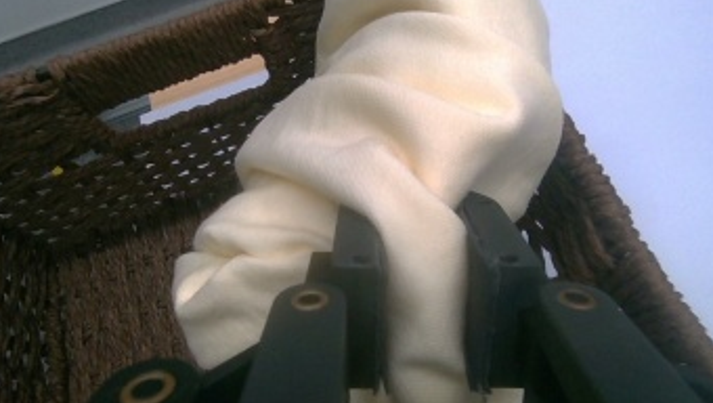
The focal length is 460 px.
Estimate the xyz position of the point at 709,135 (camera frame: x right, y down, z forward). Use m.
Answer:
(0.208, -0.039, 0.261)

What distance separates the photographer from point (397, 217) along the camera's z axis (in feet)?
0.289

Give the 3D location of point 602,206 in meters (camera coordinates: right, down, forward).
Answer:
(0.075, 0.002, 0.135)

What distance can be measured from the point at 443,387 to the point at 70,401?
234mm

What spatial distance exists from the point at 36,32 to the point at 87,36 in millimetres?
118

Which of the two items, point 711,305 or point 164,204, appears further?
point 164,204

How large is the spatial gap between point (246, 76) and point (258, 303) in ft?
0.890

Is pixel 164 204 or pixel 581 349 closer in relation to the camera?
pixel 581 349

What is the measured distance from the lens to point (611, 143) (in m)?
0.267

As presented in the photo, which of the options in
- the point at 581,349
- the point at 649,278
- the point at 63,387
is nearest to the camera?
the point at 581,349

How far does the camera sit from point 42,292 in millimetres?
257

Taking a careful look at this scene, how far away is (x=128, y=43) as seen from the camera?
0.594ft

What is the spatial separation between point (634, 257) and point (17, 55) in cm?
160.3

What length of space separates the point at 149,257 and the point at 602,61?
1.021 ft

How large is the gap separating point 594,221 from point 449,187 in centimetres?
7.2

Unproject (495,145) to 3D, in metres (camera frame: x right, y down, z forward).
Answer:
(0.029, -0.012, 0.094)

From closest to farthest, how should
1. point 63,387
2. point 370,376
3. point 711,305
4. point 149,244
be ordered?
point 370,376, point 711,305, point 63,387, point 149,244

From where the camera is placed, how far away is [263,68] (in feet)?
1.111

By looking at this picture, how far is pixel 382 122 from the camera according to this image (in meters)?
0.096

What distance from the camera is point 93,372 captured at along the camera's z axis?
24.3cm

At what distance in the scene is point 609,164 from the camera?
0.261 m

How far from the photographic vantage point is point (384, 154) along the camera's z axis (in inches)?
3.66

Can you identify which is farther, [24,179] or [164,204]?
[164,204]
